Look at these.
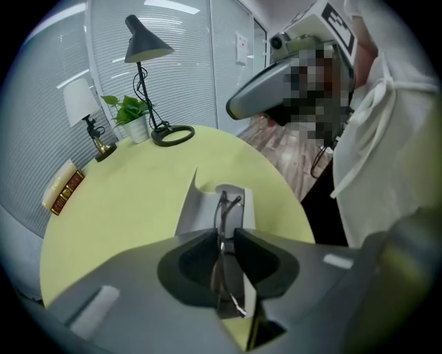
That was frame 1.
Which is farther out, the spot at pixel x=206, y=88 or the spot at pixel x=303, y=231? The spot at pixel x=206, y=88 is more distant.
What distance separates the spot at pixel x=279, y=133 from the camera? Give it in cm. It's roughly 204.0 cm from the lens.
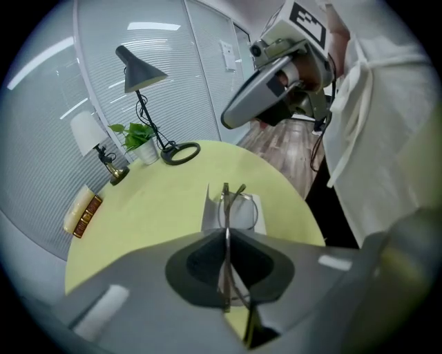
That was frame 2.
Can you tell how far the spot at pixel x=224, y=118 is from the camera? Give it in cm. It's 10.4 cm away.
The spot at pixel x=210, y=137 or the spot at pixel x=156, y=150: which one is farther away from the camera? The spot at pixel x=210, y=137 lies farther out.
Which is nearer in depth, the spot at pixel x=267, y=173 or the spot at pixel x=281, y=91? That's the spot at pixel x=281, y=91.
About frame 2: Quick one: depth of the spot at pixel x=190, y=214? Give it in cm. It's 20.2 cm away.
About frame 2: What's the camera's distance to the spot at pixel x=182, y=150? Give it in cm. It's roughly 43.5 cm from the lens.
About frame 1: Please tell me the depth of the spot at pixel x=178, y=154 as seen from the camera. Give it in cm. About 27.2 cm from the camera.
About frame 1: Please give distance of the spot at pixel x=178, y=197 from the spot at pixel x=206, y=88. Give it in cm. Around 126.9 cm, point to point.
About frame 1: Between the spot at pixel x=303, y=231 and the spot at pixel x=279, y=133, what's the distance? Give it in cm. Looks like 245.4 cm.
